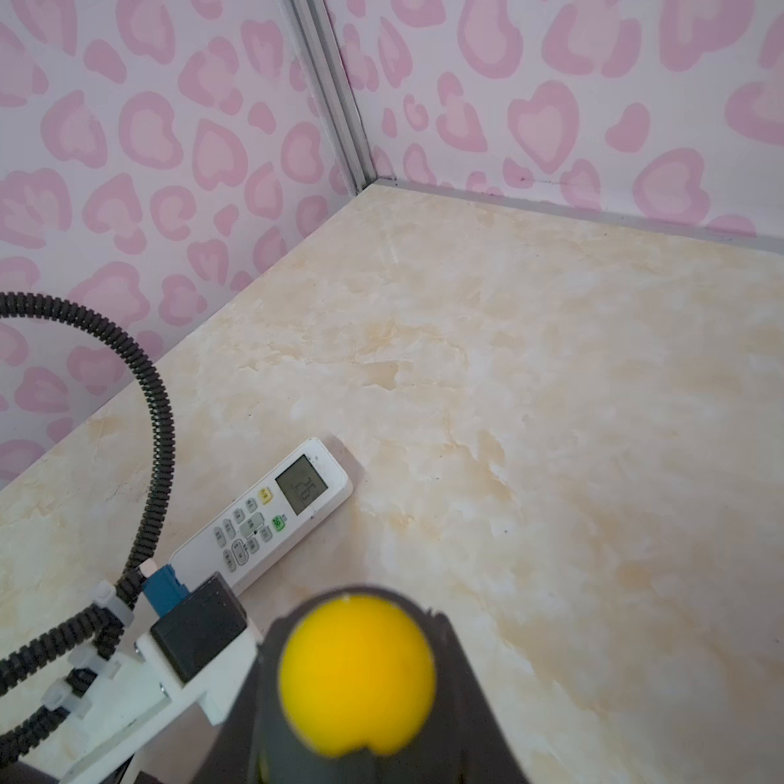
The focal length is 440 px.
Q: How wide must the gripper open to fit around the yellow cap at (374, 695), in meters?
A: I'd say 0.023 meters.
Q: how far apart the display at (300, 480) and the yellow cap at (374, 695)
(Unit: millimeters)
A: It comes to 251 millimeters.
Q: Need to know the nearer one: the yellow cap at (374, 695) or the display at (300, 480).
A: The yellow cap is the nearer one.
